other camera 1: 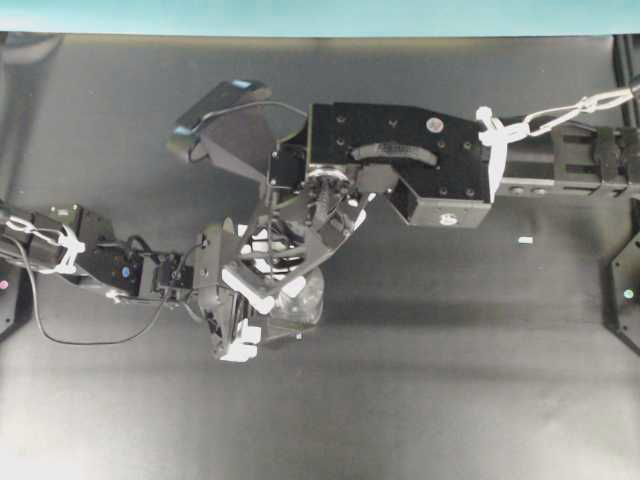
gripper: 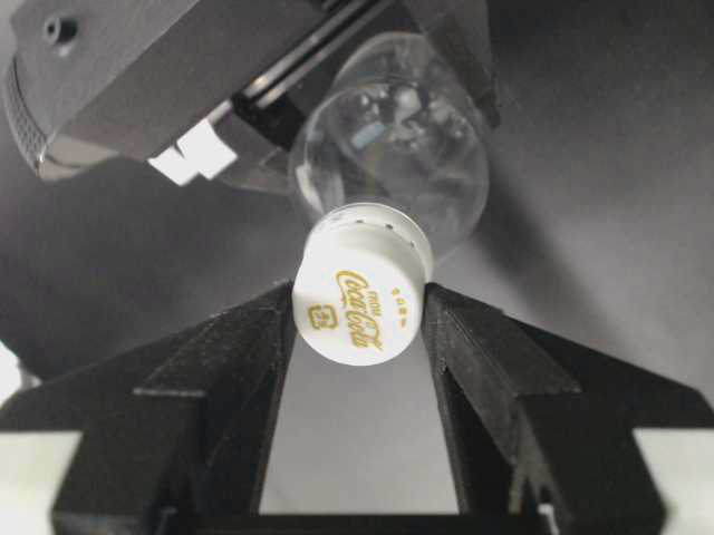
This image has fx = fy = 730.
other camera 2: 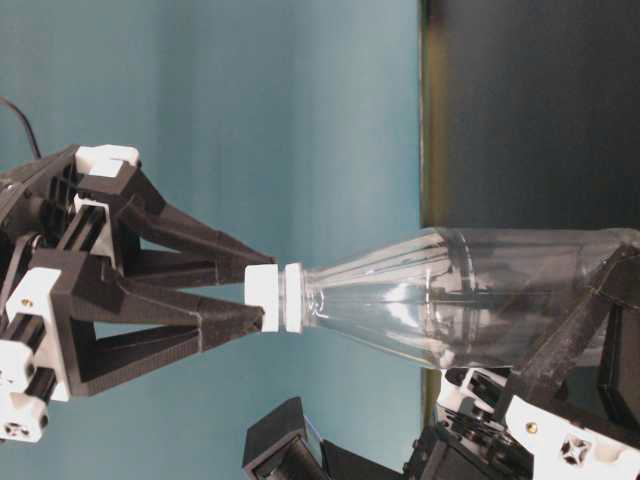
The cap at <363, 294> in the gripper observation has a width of 1.1 in.
